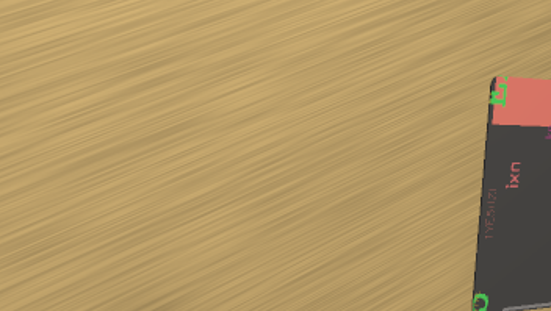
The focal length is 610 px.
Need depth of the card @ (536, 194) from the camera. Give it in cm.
The card @ (536, 194) sits about 22.2 centimetres away.
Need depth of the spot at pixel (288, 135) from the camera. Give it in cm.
The spot at pixel (288, 135) sits about 18.3 centimetres away.
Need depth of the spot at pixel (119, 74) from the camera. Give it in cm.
The spot at pixel (119, 74) sits about 16.2 centimetres away.
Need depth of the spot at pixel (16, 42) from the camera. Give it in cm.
The spot at pixel (16, 42) sits about 15.2 centimetres away.
